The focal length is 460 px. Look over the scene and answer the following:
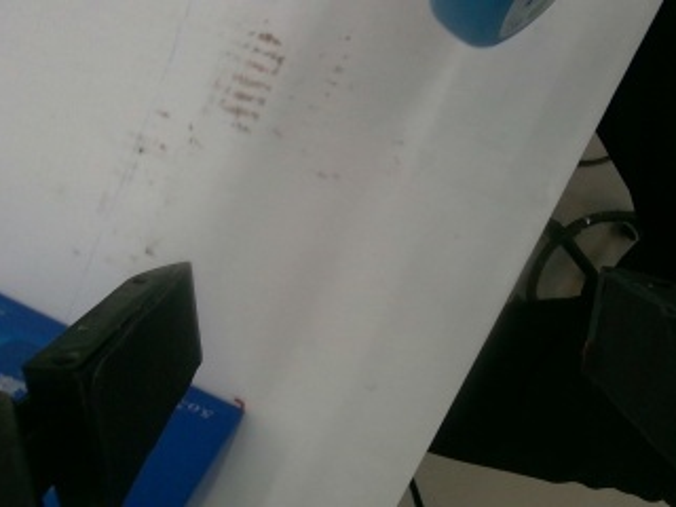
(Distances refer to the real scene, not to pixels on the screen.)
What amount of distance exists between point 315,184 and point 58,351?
0.282m

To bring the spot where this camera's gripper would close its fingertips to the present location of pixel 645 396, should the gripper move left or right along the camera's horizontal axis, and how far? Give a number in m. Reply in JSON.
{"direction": "right", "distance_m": 0.042}

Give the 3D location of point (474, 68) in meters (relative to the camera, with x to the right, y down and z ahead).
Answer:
(0.097, -0.132, 0.325)

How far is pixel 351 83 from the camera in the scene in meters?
0.331

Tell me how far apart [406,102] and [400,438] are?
9.96 inches

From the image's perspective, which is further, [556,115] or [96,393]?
[556,115]

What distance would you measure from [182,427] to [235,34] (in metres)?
0.276

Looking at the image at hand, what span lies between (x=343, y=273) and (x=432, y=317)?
74mm

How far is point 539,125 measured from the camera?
326mm

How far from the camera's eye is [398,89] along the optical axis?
0.329 m

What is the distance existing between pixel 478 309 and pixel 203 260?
21.0cm

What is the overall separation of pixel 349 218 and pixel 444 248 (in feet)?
0.241

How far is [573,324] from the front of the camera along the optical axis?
1.451 ft

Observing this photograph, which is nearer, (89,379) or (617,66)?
(89,379)

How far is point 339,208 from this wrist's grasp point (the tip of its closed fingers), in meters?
0.230

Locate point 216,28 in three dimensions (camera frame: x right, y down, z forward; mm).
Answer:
(-88, -163, 333)

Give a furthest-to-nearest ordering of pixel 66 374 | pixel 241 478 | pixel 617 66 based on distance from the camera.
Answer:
pixel 241 478 → pixel 617 66 → pixel 66 374

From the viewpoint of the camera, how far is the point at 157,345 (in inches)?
3.24

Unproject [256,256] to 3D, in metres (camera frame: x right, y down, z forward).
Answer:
(-0.061, 0.002, 0.347)

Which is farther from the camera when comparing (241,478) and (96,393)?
(241,478)

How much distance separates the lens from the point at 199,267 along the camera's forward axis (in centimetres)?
35.0

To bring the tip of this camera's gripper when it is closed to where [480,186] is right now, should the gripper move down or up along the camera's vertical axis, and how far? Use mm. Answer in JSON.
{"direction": "up", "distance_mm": 56}

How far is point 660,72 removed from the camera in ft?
1.446

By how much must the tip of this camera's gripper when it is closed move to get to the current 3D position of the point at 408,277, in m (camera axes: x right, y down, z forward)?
(0.041, 0.010, 0.228)

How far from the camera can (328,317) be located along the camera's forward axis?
348mm

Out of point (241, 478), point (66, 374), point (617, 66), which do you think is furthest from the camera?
point (241, 478)

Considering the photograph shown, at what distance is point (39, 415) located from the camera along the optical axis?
6.3cm
